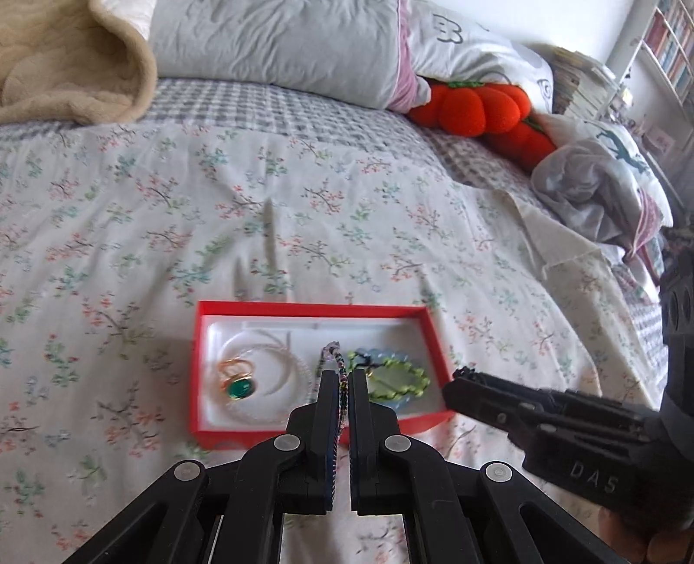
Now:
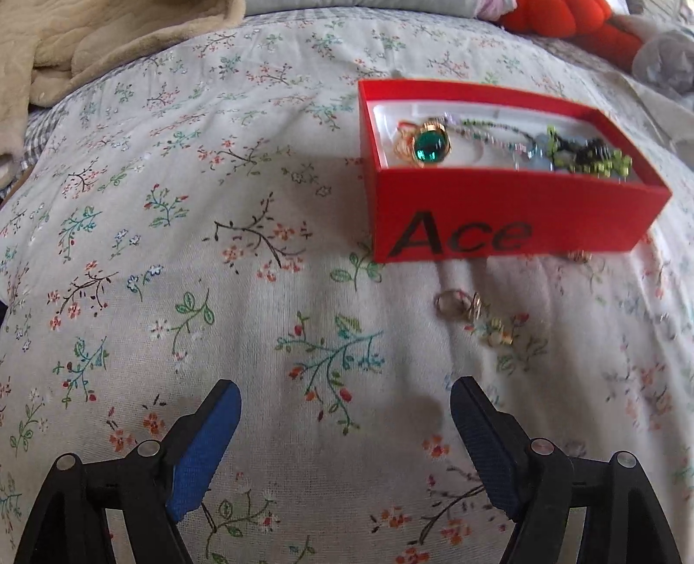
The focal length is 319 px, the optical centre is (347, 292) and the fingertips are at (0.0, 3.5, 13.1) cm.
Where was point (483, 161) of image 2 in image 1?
[286, 387]
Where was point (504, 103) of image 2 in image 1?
[326, 315]
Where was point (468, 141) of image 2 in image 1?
[279, 362]
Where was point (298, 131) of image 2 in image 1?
[160, 305]
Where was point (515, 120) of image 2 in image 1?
[336, 328]
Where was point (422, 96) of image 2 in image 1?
[252, 313]
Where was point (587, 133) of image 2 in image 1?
[407, 334]
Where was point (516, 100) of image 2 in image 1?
[338, 312]
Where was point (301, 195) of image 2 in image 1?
[157, 383]
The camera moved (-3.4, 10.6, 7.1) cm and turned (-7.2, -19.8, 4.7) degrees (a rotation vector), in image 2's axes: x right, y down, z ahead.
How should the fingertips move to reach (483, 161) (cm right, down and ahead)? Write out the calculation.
In image 1: (286, 387)
Lens distortion: too large to triangulate
Depth: about 14.5 cm
Right of the camera: about 7.1 cm
Down from the camera: about -6.8 cm
From the fingertips = (right, down, depth) - fingertips = (7.1, -6.8, 14.5) - (0.0, 3.5, 13.1) = (7.1, -10.3, 1.4) cm
If I closed now, would that point be between the fingertips? no
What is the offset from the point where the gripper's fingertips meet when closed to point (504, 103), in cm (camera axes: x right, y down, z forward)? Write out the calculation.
In image 1: (326, 315)
Lens distortion: too large to triangulate
Depth: about 16.0 cm
Right of the camera: about 10.1 cm
Down from the camera: about -12.1 cm
From the fingertips = (right, down, depth) - fingertips = (10.1, -12.1, 16.0) - (0.0, 3.5, 13.1) = (10.1, -15.6, 2.9) cm
If I closed now, would that point be between the fingertips? no
